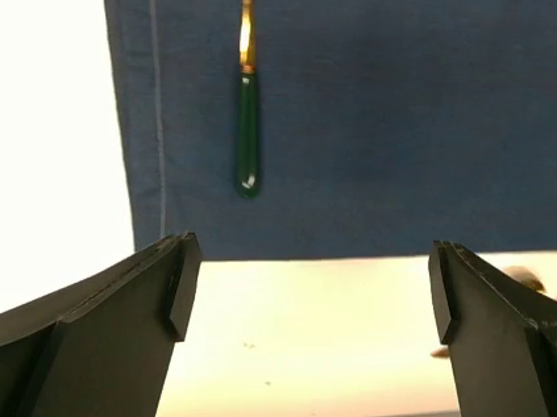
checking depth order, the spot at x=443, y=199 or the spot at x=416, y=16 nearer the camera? The spot at x=416, y=16.
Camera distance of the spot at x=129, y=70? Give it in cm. Roughly 32.2 centimetres.
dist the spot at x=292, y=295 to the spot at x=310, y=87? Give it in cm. Roughly 15.6 centimetres.
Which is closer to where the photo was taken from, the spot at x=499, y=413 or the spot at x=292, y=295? The spot at x=499, y=413.
